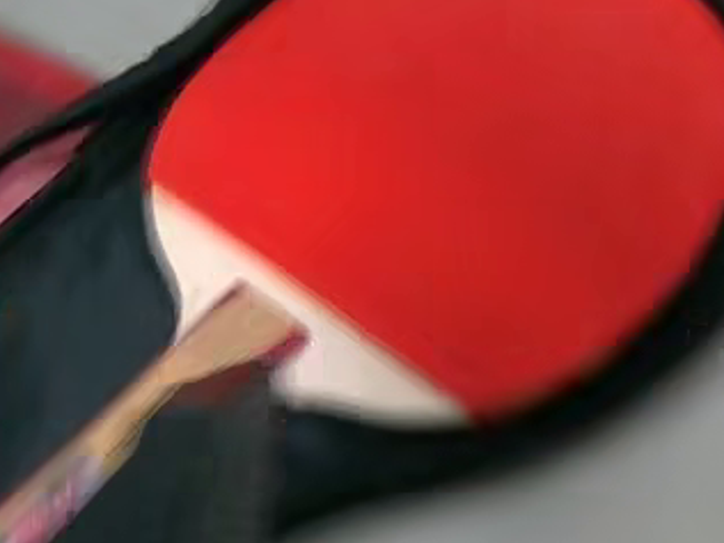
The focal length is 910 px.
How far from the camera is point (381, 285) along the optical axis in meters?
0.227

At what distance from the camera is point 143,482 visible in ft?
0.242

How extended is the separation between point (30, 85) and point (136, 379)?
10.0 centimetres

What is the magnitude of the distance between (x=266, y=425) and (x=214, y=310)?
135mm

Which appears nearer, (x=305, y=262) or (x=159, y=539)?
(x=159, y=539)

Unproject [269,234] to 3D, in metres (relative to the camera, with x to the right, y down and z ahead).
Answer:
(-0.024, -0.009, 0.236)

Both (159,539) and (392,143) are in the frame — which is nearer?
(159,539)

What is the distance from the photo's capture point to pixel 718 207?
0.745ft

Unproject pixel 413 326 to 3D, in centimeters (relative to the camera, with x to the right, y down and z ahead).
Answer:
(1.3, 1.4, 22.0)

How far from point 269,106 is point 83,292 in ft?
0.232

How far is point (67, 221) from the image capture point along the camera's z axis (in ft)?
0.807

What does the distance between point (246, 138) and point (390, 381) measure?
8.1 cm

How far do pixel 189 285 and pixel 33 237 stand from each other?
46mm

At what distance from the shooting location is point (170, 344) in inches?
8.97

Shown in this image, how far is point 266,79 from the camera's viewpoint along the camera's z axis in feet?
0.850

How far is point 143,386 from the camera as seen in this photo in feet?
0.721

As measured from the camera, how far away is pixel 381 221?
236 millimetres

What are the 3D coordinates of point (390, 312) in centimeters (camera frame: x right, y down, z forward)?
(0.7, 1.0, 22.2)

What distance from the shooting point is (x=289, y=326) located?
0.225 metres

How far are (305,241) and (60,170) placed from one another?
0.072m
